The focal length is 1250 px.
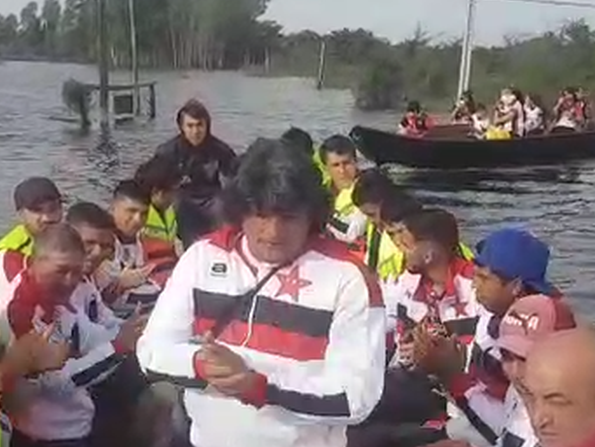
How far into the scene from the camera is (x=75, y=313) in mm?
4542

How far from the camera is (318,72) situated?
53.8 meters

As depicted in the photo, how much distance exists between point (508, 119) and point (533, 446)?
22.6 m

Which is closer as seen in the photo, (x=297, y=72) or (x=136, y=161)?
(x=136, y=161)

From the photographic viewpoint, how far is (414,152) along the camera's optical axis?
2357cm

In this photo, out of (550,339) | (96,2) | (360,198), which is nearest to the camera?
(550,339)

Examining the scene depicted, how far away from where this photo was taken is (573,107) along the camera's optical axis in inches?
1100

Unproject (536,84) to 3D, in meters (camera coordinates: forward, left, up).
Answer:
(47.56, -9.01, 5.23)

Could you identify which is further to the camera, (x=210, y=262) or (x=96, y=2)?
(x=96, y=2)

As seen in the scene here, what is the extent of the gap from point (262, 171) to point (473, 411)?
166 centimetres

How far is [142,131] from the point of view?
33.6 meters

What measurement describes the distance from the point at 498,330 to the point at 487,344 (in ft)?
0.54

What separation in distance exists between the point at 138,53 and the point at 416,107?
53.6 feet

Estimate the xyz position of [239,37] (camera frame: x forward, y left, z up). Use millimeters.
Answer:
(49162, 2259, 7285)

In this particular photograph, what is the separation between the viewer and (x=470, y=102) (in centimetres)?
2704

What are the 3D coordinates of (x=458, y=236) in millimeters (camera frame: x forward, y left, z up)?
(5443, -695, -57)

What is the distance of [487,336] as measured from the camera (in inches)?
170

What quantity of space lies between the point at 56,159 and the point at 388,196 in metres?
22.9

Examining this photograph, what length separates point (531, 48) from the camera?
5258 centimetres

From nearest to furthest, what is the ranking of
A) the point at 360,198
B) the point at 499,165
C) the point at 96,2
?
the point at 360,198 < the point at 499,165 < the point at 96,2

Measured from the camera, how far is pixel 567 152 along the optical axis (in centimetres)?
2611

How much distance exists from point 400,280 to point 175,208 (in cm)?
172

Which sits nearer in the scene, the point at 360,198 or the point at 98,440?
the point at 98,440
